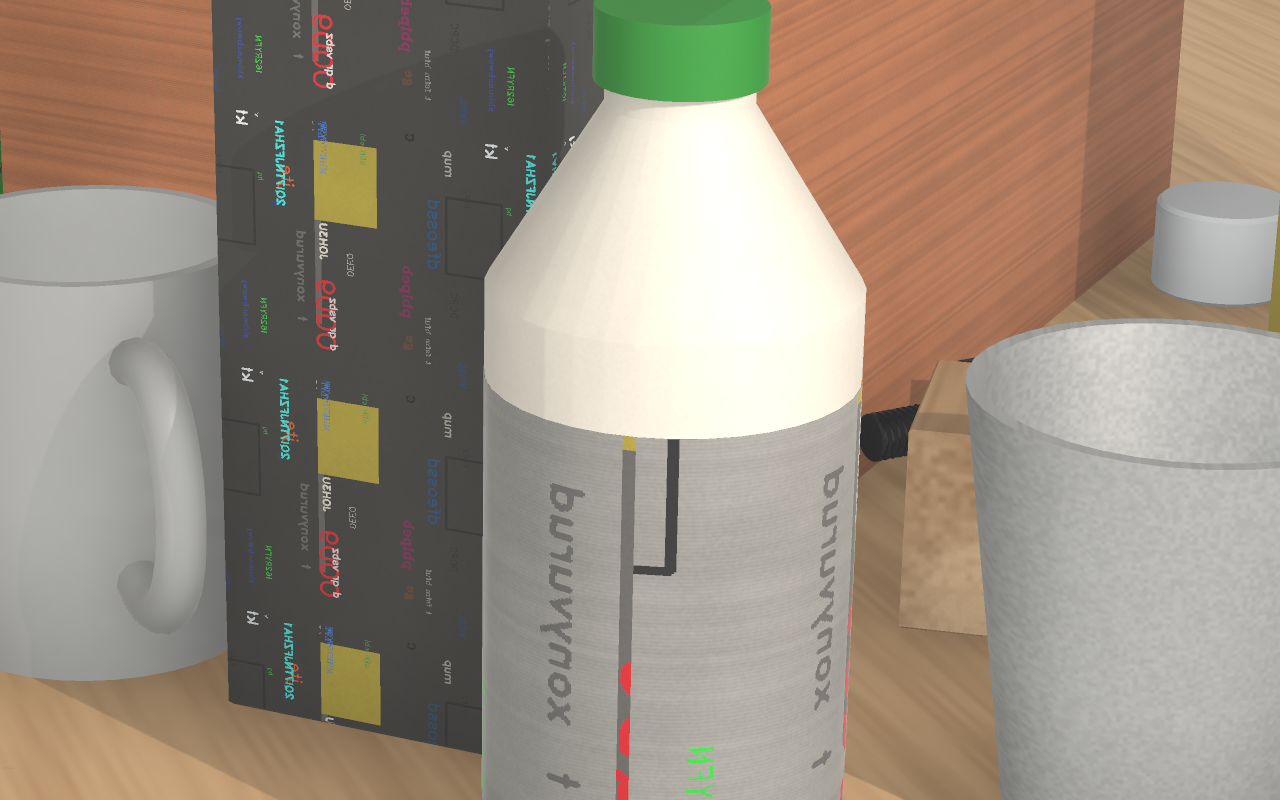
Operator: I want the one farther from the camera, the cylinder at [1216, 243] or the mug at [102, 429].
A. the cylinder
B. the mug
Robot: A
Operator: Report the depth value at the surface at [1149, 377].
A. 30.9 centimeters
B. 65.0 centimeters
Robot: B
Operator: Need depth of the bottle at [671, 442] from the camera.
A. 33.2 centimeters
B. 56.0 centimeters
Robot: B
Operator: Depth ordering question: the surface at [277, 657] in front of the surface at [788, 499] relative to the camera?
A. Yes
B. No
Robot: B
